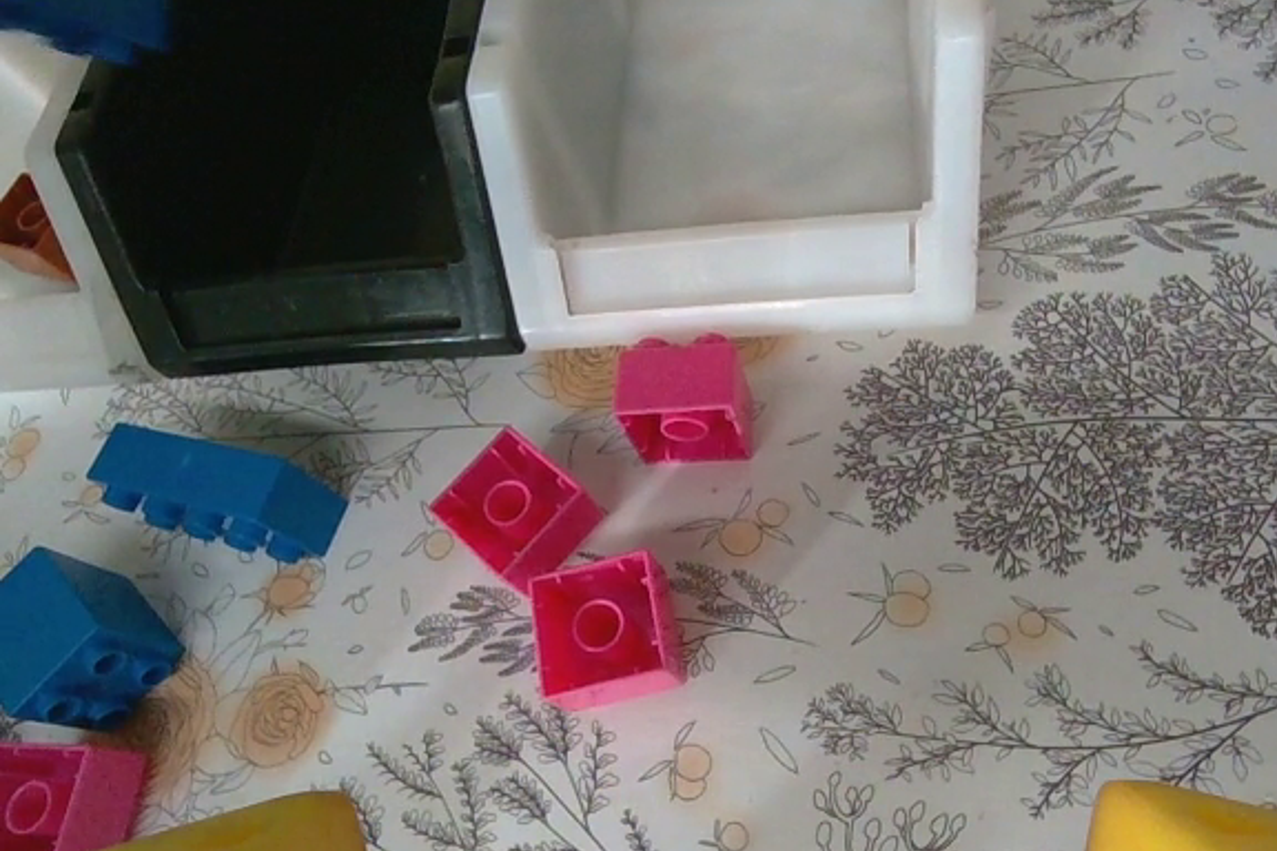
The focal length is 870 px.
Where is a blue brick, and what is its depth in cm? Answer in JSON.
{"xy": [85, 648], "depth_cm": 22.8}
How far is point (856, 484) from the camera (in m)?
0.236
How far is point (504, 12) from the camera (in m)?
0.217
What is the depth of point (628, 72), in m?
0.304
